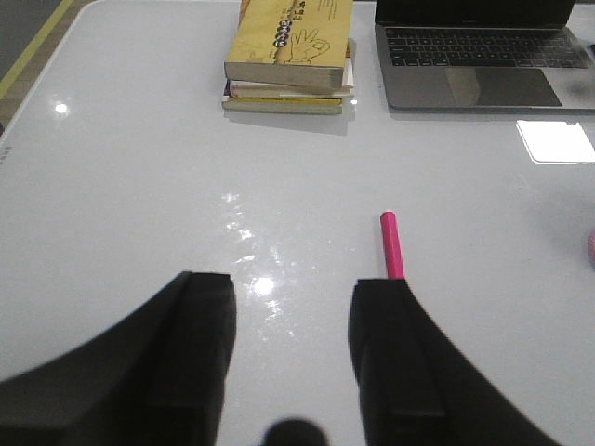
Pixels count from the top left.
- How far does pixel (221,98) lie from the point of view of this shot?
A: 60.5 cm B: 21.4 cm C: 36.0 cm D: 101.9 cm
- A
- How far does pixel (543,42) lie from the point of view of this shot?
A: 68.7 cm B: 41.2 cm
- A
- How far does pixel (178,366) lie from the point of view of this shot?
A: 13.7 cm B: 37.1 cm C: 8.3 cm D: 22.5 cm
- C
